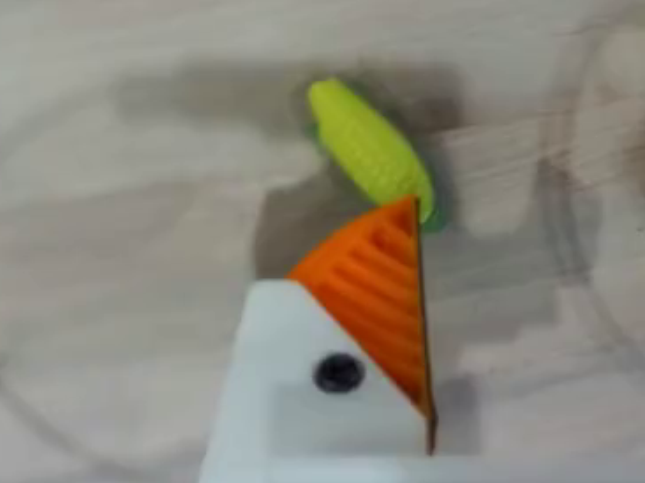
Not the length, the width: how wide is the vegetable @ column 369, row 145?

About 3.4 centimeters, judging by the image.

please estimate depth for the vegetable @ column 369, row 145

About 31.1 centimeters from the camera.

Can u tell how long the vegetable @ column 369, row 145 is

Best guess, 9.0 centimeters.

